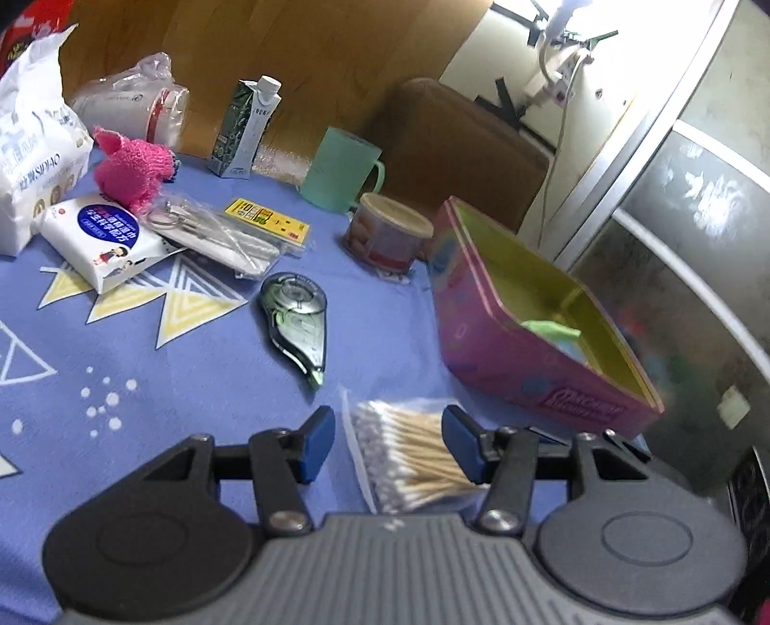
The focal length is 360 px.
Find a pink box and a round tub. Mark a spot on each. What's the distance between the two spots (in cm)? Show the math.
Pink box: pixel (486, 332), depth ≈ 25.8 cm
Round tub: pixel (388, 233), depth ≈ 33.7 cm
Difference across the image ≈ 11.9 cm
Depth difference = 33.7 - 25.8 = 7.9 cm
Distance = √(difference across the image² + depth difference²) = √(11.9² + 7.9²) = 14.3 cm
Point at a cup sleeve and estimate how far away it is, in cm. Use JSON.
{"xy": [130, 113], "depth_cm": 26.4}
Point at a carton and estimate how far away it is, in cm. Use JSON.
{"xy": [246, 130], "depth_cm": 33.7}
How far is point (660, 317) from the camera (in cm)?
54.3
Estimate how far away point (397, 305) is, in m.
0.317
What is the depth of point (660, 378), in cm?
52.4
